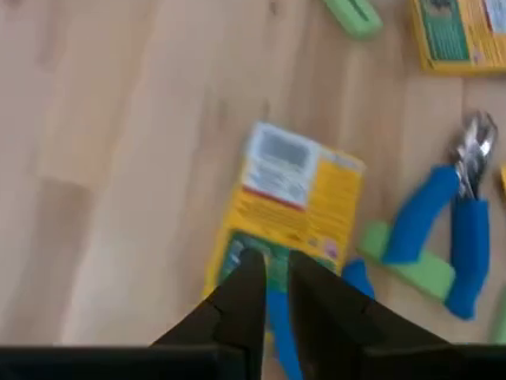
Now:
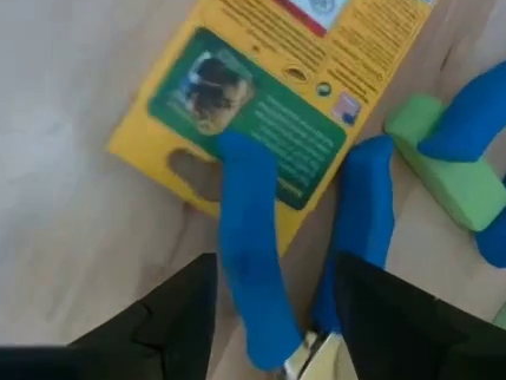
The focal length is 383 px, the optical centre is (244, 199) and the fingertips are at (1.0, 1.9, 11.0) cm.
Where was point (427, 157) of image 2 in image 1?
[391, 264]
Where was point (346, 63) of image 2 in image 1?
[321, 221]
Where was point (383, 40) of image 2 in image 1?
[339, 201]
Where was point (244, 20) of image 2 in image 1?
[256, 217]
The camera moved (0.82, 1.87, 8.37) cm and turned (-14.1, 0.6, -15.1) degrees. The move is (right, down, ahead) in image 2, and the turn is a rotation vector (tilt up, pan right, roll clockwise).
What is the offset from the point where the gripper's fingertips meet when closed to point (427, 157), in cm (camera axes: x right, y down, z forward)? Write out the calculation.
Match in image 1: (391, 264)
Lens distortion: small
Without the rotation = (391, 264) rotated by (14.1, -0.6, 15.1) degrees = (374, 205)
Shift in x = 374 - 427 = -53 px
Pixels from centre = 374 - 244 = 130 px
Depth = (focal length * move right - pixels from centre * move ahead) / shift = (383 * 0.82 - 130 * 8.37) / (-53) = (314.06 - 1088.1) / (-53) = -774.04 / (-53) = 14.6 cm
Right of the camera = (x - centre x) * depth / focal length = (427 - 244) * 14.6 / 383 = 7.0 cm
Down from the camera = (y - centre y) * depth / focal length = (157 - 199) * 14.6 / 383 = -1.6 cm
Offset = (right, down, depth) - fingertips = (7.0, -1.6, 14.6) - (1.0, 1.9, 11.0) = (6.0, -3.5, 3.6) cm
Would the fingertips close on that exact spot? no
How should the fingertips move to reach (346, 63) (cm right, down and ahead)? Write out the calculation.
Match in image 1: (321, 221)
Lens distortion: small
Without the rotation = (321, 221) rotated by (14.1, -0.6, 15.1) degrees = (322, 146)
Shift in y = 146 - 63 = 83 px
Pixels from centre = 146 - 199 = -53 px
Depth = (focal length * move down - pixels from centre * move ahead) / shift = (383 * 1.87 - (-53) * 8.37) / 83 = (716.21 - (-443.61)) / 83 = 1159.82 / 83 = 14.0 cm
Right of the camera = (x - centre x) * depth / focal length = (346 - 244) * 14.0 / 383 = 3.7 cm
Down from the camera = (y - centre y) * depth / focal length = (63 - 199) * 14.0 / 383 = -5.0 cm
Offset = (right, down, depth) - fingertips = (3.7, -5.0, 14.0) - (1.0, 1.9, 11.0) = (2.7, -6.9, 3.0) cm
Would the fingertips close on that exact spot? no
